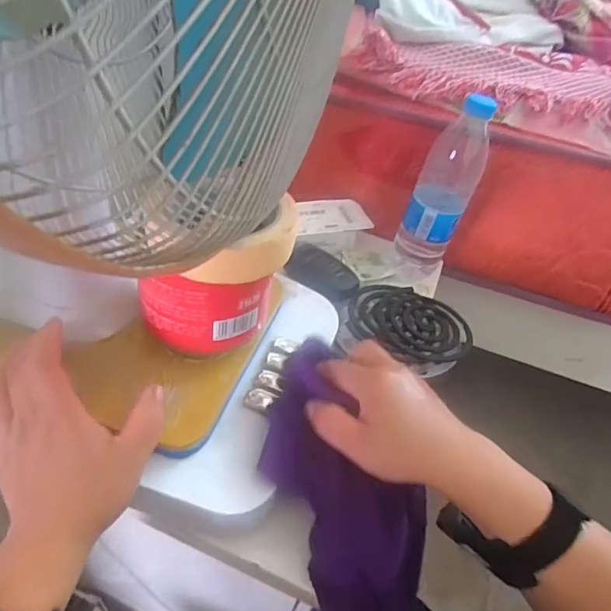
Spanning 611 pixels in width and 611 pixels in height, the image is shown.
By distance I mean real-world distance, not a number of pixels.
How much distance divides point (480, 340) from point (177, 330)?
611mm

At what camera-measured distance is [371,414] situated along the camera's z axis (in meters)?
0.339

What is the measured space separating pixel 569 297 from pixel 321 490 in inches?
18.97

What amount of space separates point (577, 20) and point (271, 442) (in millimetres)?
768

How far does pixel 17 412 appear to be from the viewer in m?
0.305

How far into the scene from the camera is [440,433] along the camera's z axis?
329mm

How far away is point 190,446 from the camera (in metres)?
0.343

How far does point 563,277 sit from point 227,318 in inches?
19.26

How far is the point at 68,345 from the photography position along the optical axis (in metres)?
0.360

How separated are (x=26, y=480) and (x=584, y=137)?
0.680 m

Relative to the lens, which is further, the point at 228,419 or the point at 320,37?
the point at 228,419

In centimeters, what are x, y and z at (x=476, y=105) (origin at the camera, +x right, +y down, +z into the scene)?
(17.6, -20.6, 49.3)

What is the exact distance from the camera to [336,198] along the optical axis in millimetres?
677

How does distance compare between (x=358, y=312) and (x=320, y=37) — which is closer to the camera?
(x=320, y=37)

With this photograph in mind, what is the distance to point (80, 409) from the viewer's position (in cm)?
30.8

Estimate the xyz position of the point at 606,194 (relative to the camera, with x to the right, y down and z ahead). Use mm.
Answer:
(360, -132, 573)

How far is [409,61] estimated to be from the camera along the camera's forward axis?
625 mm

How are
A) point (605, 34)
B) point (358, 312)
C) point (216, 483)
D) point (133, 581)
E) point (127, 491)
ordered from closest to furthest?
point (127, 491) < point (216, 483) < point (358, 312) < point (133, 581) < point (605, 34)

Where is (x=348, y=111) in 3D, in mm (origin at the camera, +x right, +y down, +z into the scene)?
(57, -256, 634)

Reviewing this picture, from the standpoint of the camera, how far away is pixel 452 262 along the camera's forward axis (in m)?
0.673

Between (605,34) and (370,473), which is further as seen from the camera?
(605,34)

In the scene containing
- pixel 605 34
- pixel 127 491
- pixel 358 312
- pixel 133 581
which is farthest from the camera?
pixel 605 34

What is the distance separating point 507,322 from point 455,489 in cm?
54.0
